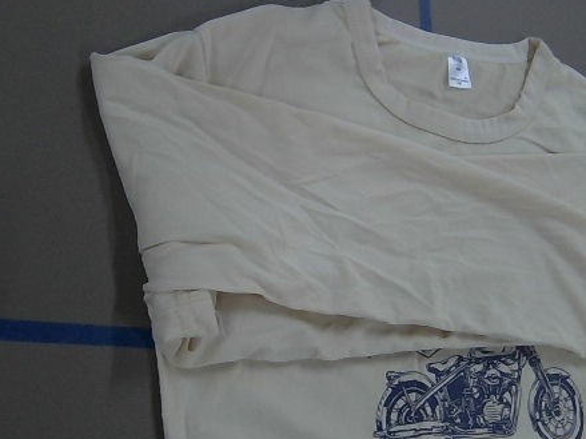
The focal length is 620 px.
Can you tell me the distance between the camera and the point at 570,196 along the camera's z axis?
480 mm

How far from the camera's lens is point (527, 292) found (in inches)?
16.89

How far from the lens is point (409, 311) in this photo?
0.376 metres

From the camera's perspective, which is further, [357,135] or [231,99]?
[357,135]

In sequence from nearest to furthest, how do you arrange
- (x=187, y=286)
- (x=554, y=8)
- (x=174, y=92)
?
(x=187, y=286)
(x=174, y=92)
(x=554, y=8)

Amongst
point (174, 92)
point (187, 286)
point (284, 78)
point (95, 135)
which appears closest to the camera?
point (187, 286)

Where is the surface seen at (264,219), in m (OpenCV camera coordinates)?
(-0.016, 0.000, 0.353)

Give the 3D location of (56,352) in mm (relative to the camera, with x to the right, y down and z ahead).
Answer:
(-112, 63, 290)

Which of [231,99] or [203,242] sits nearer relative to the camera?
[203,242]

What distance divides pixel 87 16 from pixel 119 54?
0.026 meters

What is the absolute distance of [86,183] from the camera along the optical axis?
1.043ft

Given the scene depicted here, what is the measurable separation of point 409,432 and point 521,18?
0.343 m

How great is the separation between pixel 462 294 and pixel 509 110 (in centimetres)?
16.0

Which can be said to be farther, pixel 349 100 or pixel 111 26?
pixel 349 100

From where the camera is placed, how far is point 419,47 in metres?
0.449

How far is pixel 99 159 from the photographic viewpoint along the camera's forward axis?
32.5cm

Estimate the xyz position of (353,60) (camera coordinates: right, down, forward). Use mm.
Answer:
(40, -105, 418)

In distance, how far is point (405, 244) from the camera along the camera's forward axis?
39.4cm

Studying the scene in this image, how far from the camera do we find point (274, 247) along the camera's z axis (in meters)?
0.347

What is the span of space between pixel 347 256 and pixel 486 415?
142 millimetres

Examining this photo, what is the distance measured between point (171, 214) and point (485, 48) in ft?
0.948

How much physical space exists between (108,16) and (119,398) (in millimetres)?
206

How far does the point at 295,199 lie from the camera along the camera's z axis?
0.368 metres
